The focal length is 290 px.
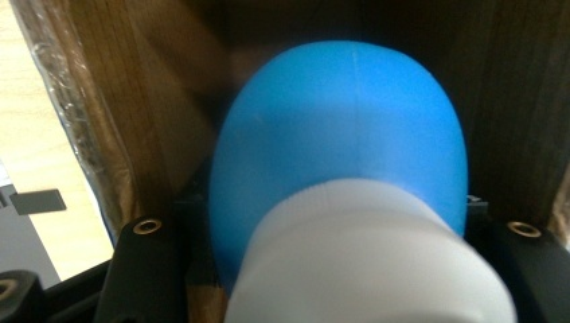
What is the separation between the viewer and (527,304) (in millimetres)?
63

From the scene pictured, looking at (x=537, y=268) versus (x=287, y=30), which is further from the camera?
(x=287, y=30)

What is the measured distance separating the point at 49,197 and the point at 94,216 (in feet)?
0.138

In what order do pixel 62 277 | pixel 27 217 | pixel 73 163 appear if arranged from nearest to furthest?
pixel 73 163, pixel 27 217, pixel 62 277

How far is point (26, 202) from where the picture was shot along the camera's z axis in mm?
264

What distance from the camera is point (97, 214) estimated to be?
26.7 cm

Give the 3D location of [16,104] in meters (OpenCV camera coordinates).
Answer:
(-0.212, -0.045, 0.229)

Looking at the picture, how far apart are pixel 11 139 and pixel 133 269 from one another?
260mm

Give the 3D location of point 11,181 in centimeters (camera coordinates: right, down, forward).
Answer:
(-24.2, 1.7, 25.6)

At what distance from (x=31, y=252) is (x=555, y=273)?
389 mm

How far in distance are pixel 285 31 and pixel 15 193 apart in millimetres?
279

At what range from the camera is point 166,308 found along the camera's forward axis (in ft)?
0.202

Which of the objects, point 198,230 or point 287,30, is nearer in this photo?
point 198,230

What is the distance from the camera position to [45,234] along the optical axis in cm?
27.8

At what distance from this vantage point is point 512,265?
7.0cm

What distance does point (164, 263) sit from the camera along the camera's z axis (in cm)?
7.3

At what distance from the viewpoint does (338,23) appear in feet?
0.667

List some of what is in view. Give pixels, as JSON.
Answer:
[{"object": "blue bottle", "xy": [339, 128]}]
